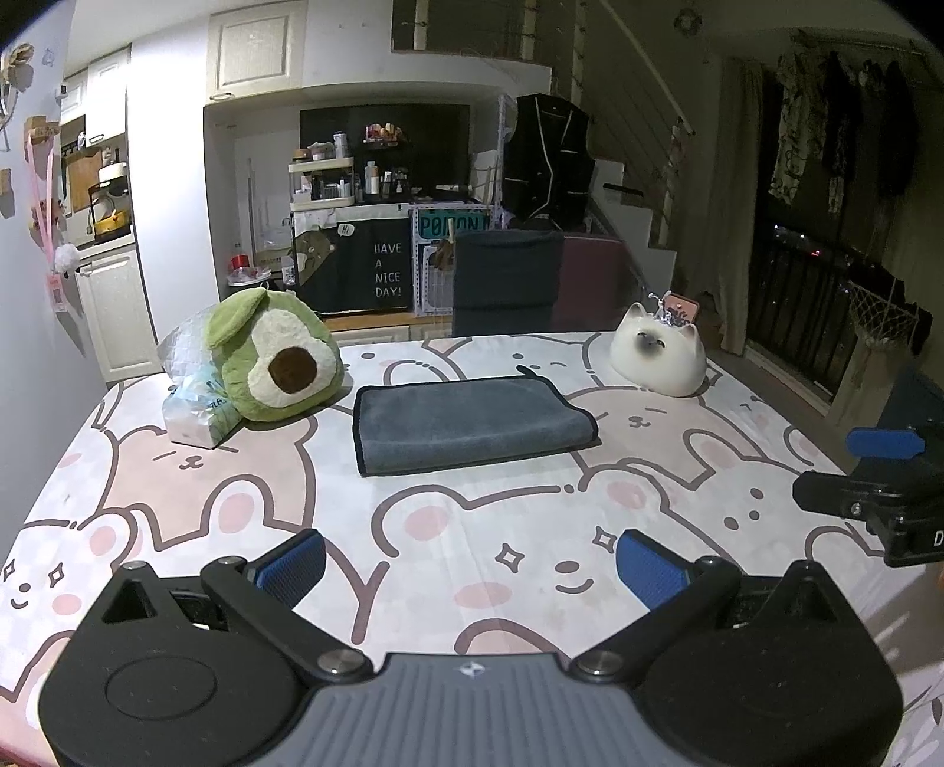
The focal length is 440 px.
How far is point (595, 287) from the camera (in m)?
2.060
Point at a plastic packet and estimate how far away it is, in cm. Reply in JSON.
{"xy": [192, 393], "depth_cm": 47.7}
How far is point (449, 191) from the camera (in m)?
2.153
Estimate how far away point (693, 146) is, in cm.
218.3
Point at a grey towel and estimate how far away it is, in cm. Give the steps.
Pixel: (468, 424)
Opposite edges: (353, 435), (575, 406)
Apparent span = sqrt((575 - 353)^2 + (435 - 406)^2) = 224 px
Real span ≈ 29.4 cm
Distance = focal length * real span / apparent span = 440 * 29.4 / 224 = 57.8 cm
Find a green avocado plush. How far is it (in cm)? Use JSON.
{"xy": [272, 361], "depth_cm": 52.4}
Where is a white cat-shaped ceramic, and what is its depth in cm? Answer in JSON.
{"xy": [658, 357], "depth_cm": 64.1}
